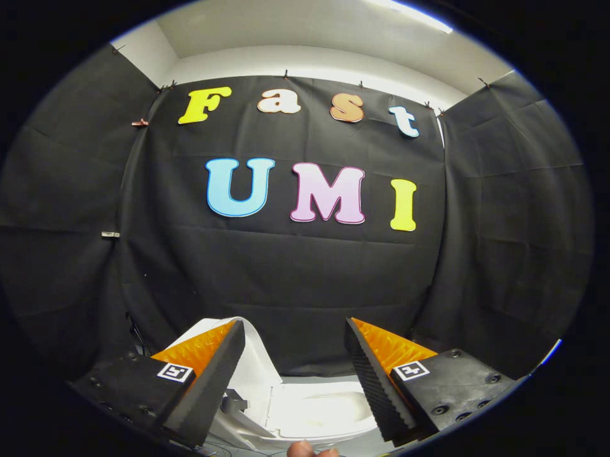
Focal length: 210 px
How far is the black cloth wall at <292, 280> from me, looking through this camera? ~95.2 centimetres
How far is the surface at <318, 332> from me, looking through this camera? ~97.5 centimetres
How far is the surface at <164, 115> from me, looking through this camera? ~90.9 centimetres
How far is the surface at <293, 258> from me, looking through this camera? ~95.7 centimetres
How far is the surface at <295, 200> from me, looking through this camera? ~99.2 centimetres
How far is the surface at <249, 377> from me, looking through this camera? ~46.0 centimetres
